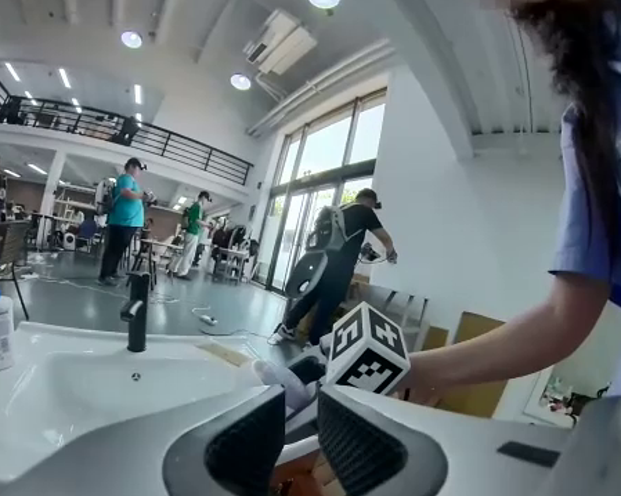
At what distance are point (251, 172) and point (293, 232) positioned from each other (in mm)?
2897

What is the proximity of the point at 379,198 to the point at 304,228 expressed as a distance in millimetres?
1894

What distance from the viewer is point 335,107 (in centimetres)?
438.5

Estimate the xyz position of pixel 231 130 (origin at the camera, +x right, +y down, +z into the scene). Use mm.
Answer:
(-2173, -3403, 5508)

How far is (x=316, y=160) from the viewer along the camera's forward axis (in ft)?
14.876

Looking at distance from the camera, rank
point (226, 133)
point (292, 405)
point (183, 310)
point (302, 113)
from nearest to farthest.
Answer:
point (292, 405)
point (183, 310)
point (302, 113)
point (226, 133)

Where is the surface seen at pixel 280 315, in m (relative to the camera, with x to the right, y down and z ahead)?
(-0.416, 0.923, 2.732)

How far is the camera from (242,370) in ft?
0.748

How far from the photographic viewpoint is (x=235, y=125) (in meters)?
5.529

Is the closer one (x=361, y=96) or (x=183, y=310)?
(x=183, y=310)

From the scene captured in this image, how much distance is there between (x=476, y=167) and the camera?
6.344ft

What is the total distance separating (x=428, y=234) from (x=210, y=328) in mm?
2464

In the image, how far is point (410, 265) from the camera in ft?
7.437

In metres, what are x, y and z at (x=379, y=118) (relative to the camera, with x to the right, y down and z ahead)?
(1.242, -2.382, 3.530)

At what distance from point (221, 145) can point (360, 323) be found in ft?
21.496

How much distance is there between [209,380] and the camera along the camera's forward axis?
34.6 cm

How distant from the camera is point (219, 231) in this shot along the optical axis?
4498 mm

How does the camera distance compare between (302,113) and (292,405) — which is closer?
(292,405)

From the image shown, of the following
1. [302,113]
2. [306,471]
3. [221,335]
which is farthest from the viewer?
[302,113]

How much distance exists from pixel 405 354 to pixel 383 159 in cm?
312.4

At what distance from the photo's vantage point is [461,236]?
1939 millimetres

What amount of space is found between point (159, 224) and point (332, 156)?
4.839 metres

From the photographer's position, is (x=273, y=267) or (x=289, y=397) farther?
(x=273, y=267)
